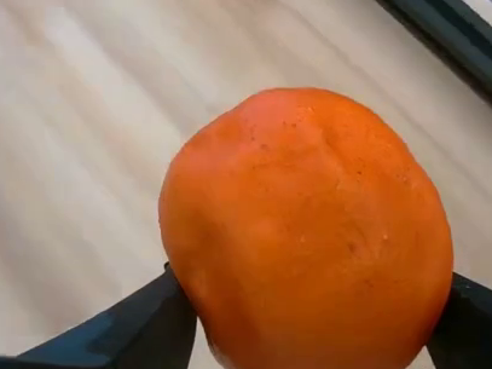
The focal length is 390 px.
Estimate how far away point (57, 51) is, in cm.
24.5
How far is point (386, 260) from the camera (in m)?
0.073
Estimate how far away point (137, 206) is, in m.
0.231
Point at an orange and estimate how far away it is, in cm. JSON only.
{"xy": [307, 236], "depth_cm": 7.3}
